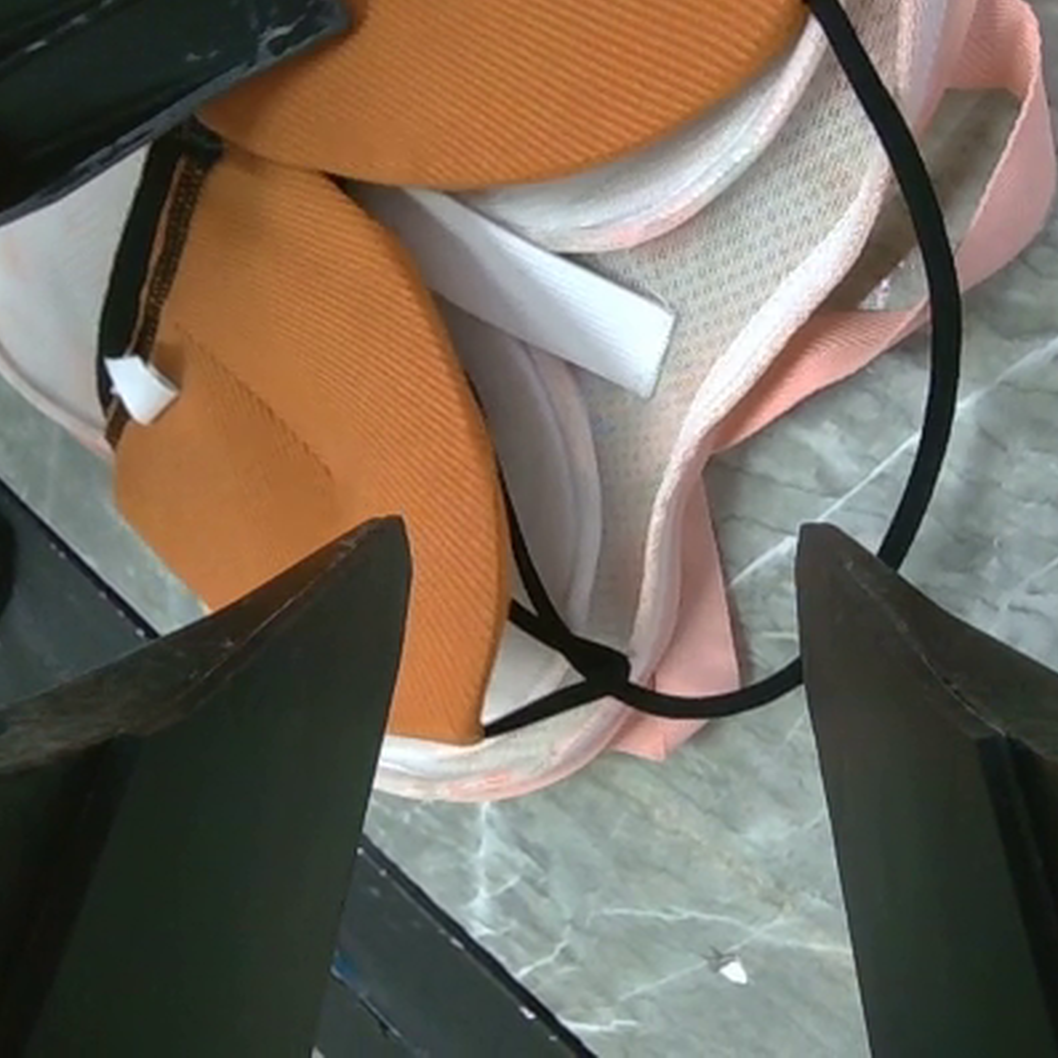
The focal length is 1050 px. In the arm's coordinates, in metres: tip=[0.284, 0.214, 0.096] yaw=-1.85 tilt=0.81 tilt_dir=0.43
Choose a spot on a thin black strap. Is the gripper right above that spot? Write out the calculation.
Thin black strap: pixel (603, 670)
Where the gripper would land: (840, 407)
Gap right in the picture ≈ -0.045 m
Gap up in the picture ≈ -0.065 m
Picture right, in the arm's axes = (cos(yaw), sin(yaw)) = (cos(-1.85), sin(-1.85)) = (-0.276, -0.961)
Picture up, in the arm's axes = (-sin(yaw), cos(yaw)) = (0.961, -0.276)
Move = gap right × picture right + gap up × picture up = -0.045 × (-0.276, -0.961) + (-0.065) × (0.961, -0.276) = (-0.050, 0.061) m
New position = tip + move = (0.284, 0.214) + (-0.050, 0.061) = (0.234, 0.275) m
Distance to move = √((-0.050)² + 0.061²) = 0.079 m
Lined up (within 0.02 m)? 0.079 ≥ 0.02, so no
